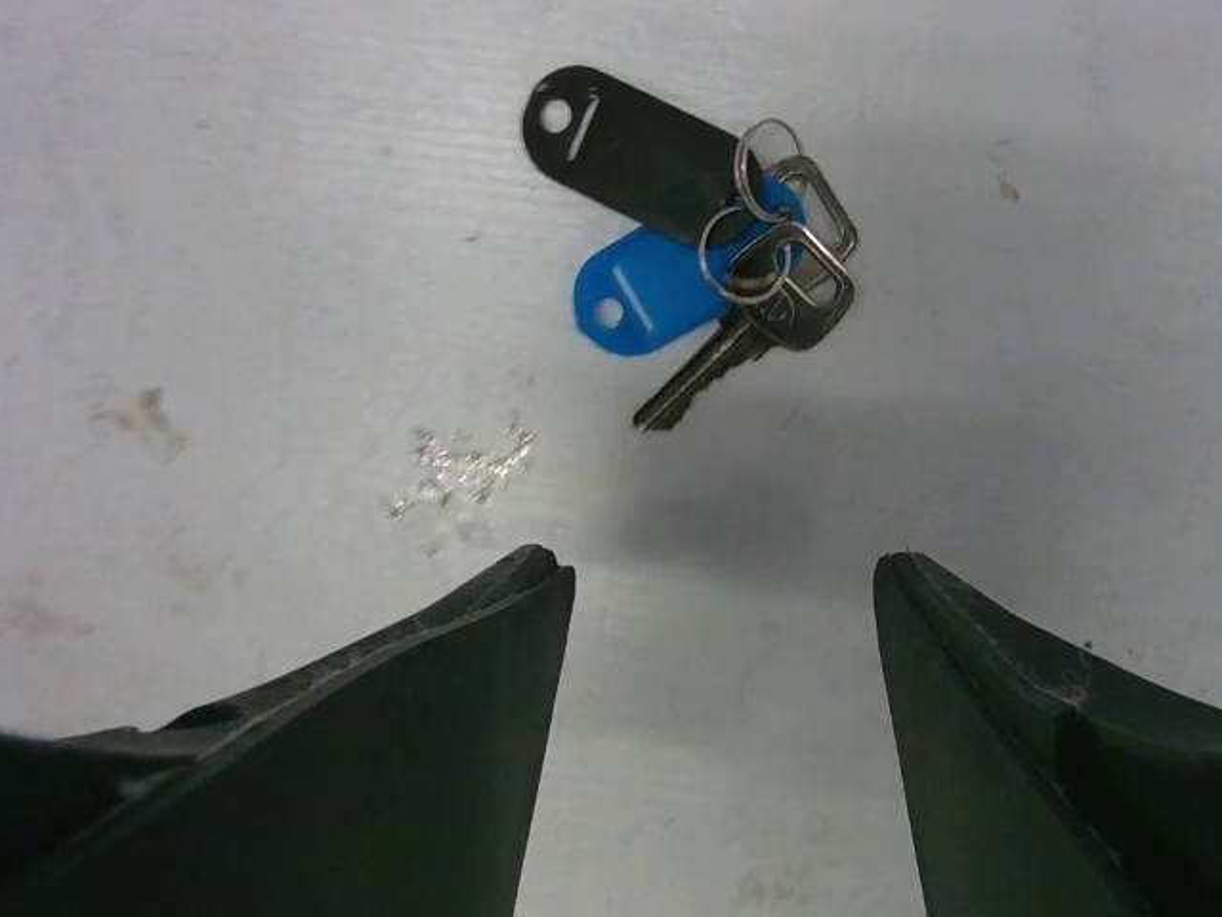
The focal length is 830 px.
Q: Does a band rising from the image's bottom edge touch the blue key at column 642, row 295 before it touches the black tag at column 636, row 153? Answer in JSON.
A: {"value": "yes"}
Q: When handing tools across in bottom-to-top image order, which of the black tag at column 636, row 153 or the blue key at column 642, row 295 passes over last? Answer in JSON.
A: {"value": "the black tag"}
